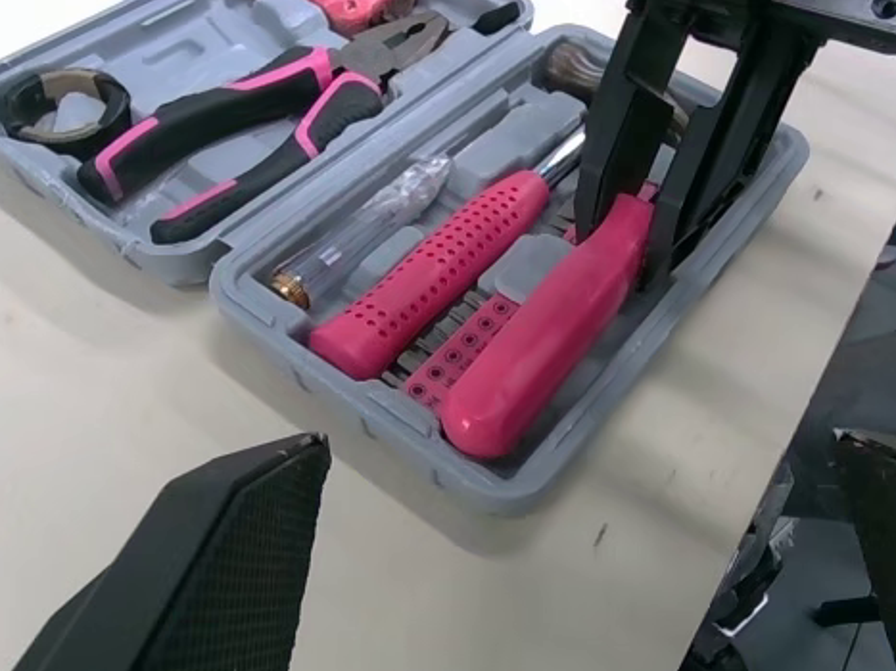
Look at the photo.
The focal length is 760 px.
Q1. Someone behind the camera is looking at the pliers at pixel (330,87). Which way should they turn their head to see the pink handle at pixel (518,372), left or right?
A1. Right.

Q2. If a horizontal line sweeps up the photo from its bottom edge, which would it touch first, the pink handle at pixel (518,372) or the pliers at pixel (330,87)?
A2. The pink handle.

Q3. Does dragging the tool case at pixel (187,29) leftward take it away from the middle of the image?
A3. Yes.

